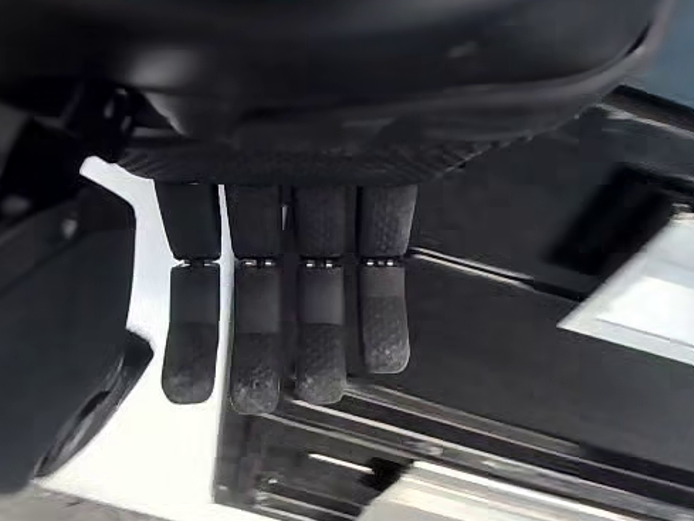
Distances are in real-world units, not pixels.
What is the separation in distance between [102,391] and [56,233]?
35 mm

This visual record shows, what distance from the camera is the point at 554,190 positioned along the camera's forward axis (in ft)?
0.648

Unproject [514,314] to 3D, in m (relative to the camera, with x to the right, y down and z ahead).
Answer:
(0.094, 0.031, 0.253)

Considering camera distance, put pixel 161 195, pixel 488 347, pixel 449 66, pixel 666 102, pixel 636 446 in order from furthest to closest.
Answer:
pixel 636 446 > pixel 488 347 > pixel 666 102 > pixel 161 195 > pixel 449 66

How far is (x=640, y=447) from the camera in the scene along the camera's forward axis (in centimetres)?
34.6

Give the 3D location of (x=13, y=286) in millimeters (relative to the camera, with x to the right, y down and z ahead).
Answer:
(-46, 4, 55)

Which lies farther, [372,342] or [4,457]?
[372,342]

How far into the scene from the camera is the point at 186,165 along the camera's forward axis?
82 mm

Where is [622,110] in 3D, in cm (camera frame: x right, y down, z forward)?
(10.0, -5.5, 16.9)

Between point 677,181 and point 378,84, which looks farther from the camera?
point 677,181

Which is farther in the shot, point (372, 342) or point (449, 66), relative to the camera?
point (372, 342)

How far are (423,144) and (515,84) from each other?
0.016 metres

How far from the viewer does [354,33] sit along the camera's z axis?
4.7 cm

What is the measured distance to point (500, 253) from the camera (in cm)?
22.4

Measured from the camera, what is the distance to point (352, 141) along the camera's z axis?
65 millimetres

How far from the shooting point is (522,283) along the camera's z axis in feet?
0.777

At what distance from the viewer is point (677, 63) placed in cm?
15.6

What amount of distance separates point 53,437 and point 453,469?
0.375m

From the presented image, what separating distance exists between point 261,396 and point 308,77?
0.339ft

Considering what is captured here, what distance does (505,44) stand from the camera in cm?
5.2

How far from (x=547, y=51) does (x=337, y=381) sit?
110 millimetres

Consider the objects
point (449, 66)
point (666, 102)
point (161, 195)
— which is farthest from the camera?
point (666, 102)
